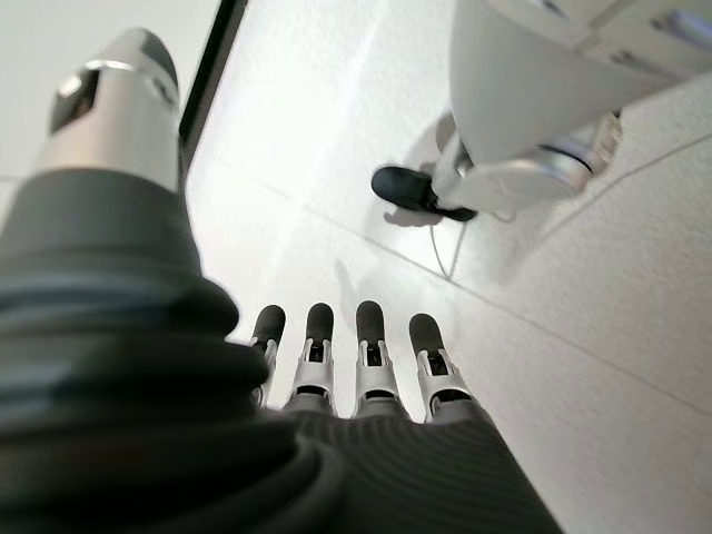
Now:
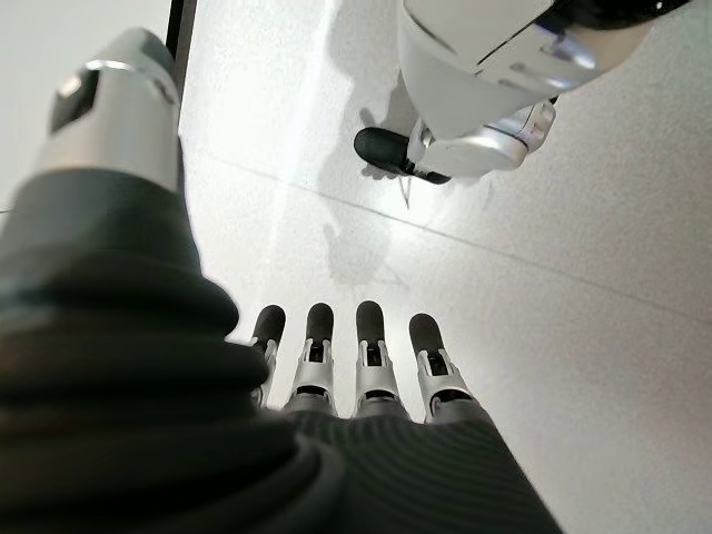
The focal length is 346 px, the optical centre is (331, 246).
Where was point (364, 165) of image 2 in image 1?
[380, 199]
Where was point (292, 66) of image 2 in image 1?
[324, 89]
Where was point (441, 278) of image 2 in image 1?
[448, 334]
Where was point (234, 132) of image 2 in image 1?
[255, 146]
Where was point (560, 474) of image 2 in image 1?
out of view
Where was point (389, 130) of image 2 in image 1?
[409, 169]
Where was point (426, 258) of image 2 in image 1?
[435, 308]
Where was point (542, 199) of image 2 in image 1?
[572, 264]
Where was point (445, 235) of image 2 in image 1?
[459, 286]
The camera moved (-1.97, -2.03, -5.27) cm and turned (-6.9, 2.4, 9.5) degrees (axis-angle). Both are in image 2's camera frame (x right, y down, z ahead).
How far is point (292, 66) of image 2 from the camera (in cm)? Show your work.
Match in image 1: (324, 89)
Lens distortion: small
Without the rotation = (324, 89) rotated by (6.9, -2.4, -9.5) degrees = (277, 40)
Disparity in y = 40 − 66 = -26 px
Pixels from centre = 40 − 246 = -206 px
Depth = (focal length × move down − pixels from centre × move ahead) ÷ disparity = (346 × (-2.03) − (-206) × (-5.27)) ÷ (-26) = (-702.38 − 1085.62) ÷ (-26) = -1788 ÷ (-26) = 68.8 cm
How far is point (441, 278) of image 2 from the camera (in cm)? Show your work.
Match in image 1: (448, 334)
Lens distortion: small
Without the rotation = (448, 334) rotated by (6.9, -2.4, -9.5) degrees = (439, 272)
Disparity in y = 272 − 278 = -6 px, too small to triangulate
Depth by eye ≈ 75.2 cm
